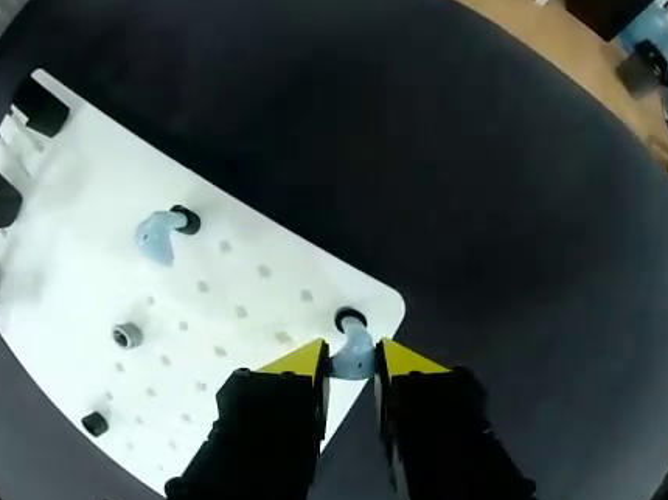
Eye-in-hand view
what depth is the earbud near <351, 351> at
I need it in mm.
Estimated at 110 mm.
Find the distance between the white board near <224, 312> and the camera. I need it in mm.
The white board near <224, 312> sits about 134 mm away.
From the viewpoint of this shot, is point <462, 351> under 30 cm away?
yep
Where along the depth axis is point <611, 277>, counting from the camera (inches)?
5.8 in or so.
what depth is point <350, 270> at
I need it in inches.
The camera is 5.4 in from point <350, 270>.
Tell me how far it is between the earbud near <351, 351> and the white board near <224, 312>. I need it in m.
Looks like 0.058 m.
